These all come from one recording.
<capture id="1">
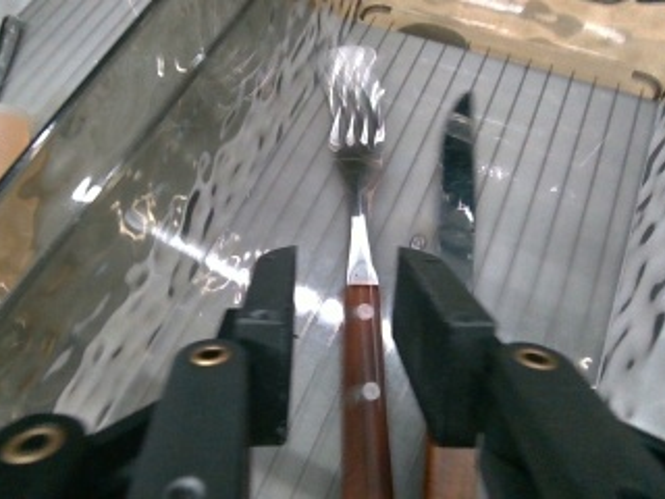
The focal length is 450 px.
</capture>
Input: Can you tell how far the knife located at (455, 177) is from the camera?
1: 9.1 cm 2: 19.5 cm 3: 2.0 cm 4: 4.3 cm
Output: 2
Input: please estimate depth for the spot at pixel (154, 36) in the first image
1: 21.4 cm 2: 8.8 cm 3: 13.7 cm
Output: 3
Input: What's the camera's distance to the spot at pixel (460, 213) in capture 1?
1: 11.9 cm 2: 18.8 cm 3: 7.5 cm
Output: 2
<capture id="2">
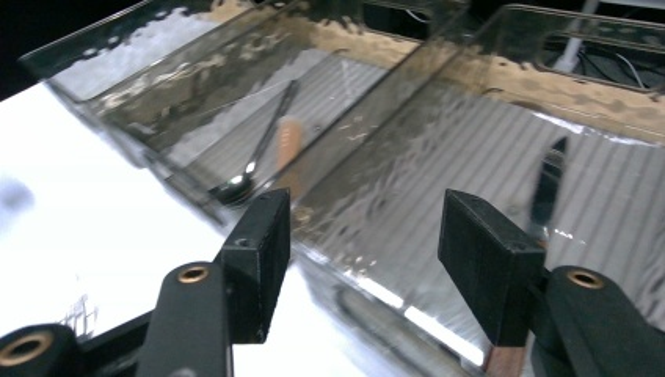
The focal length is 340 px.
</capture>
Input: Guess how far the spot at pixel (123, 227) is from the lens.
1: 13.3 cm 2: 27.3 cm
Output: 2
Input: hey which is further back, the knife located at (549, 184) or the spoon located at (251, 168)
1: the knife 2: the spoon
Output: 2
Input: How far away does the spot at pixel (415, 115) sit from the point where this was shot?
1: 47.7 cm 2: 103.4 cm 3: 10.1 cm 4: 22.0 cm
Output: 4
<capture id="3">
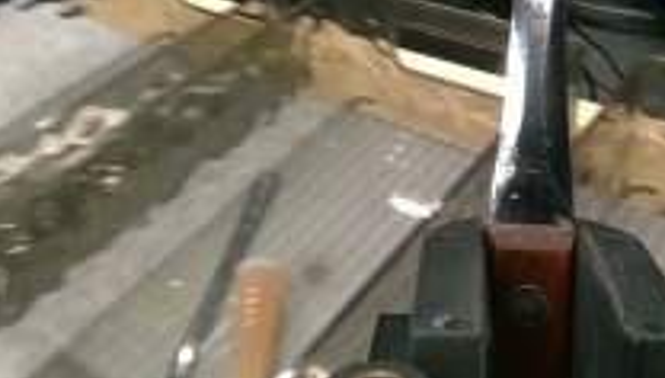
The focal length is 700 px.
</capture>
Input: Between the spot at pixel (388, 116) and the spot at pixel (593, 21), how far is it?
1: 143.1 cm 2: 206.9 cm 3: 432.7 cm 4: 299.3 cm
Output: 1
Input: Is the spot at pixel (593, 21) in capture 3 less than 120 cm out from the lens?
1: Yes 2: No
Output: 2
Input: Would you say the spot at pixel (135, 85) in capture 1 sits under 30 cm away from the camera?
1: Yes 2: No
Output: 1
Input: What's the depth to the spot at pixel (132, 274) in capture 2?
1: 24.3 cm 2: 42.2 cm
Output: 1
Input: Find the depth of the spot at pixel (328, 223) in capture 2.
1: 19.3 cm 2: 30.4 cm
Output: 1
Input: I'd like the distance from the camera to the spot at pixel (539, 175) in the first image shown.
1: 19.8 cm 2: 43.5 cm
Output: 1
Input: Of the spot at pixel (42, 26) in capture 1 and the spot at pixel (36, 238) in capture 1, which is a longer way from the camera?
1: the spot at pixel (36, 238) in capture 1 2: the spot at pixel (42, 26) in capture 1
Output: 2
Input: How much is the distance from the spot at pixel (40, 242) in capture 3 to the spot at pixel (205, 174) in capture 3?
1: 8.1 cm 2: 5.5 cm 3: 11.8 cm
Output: 1
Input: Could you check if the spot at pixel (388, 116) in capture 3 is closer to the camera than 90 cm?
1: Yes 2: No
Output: 1
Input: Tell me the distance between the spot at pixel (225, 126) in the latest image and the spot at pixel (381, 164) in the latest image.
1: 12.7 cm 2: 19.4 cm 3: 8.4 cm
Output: 3
